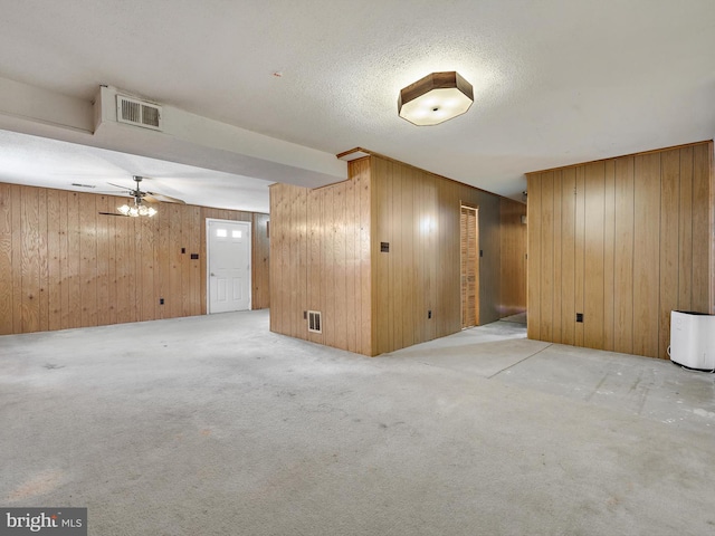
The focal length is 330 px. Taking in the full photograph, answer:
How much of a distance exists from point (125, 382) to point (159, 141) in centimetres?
231

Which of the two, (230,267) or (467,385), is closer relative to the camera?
(467,385)

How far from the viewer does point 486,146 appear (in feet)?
12.3

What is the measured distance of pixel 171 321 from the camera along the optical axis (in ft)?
22.5

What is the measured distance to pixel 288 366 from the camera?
3.72 m

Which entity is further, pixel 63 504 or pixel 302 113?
pixel 302 113

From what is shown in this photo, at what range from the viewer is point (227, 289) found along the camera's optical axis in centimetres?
808

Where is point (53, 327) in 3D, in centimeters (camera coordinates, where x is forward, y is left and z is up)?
(586, 538, -106)

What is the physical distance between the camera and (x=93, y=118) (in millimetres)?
2664

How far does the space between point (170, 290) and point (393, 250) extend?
5.41m

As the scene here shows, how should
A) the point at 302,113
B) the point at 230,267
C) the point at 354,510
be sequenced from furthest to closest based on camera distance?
the point at 230,267 → the point at 302,113 → the point at 354,510

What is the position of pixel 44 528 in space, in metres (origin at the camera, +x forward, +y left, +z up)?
(1.46, 1.38, -1.15)

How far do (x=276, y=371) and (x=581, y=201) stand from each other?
4.49 metres

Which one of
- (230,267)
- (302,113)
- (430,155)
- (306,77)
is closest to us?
(306,77)

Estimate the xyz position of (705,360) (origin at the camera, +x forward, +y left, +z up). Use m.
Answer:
(3.41, -3.58, -0.95)

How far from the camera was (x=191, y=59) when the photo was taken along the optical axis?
2150 millimetres

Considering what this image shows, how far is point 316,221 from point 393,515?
12.8 ft

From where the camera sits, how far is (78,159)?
13.7ft

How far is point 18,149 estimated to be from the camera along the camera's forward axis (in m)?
3.85

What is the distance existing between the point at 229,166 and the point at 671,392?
4.73 m

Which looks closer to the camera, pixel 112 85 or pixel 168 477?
pixel 168 477

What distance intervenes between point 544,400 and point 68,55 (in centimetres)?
423

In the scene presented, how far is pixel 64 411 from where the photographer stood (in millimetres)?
2578
